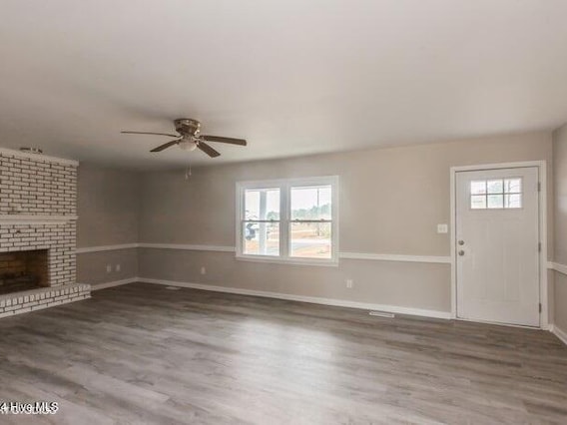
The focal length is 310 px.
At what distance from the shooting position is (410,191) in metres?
4.38

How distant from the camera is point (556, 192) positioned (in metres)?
3.56

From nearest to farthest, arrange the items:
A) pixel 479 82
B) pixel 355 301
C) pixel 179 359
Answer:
pixel 479 82
pixel 179 359
pixel 355 301

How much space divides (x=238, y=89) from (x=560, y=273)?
4036mm

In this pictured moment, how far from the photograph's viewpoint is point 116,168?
6.21m

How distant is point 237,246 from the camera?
572 cm

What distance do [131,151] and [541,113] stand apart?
201 inches

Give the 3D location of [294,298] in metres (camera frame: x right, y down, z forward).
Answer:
(0.20, 1.45, 5.16)

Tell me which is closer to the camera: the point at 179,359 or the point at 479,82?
the point at 479,82

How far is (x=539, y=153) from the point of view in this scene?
371 centimetres

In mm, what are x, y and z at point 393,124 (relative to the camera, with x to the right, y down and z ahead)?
(1221, -975, 3381)

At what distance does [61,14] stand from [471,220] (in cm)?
452

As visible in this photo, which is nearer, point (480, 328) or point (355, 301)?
point (480, 328)

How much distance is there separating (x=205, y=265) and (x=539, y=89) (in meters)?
5.47

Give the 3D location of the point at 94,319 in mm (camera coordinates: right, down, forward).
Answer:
(-2557, 1454, 4195)

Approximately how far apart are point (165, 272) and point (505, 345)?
230 inches

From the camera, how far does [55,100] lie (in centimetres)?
269

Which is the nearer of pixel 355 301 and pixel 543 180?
pixel 543 180

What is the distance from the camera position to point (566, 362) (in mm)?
2864

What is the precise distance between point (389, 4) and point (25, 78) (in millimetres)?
2535

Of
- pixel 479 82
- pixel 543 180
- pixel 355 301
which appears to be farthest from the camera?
pixel 355 301

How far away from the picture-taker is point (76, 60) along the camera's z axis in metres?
2.03

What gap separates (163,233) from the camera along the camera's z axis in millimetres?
6562
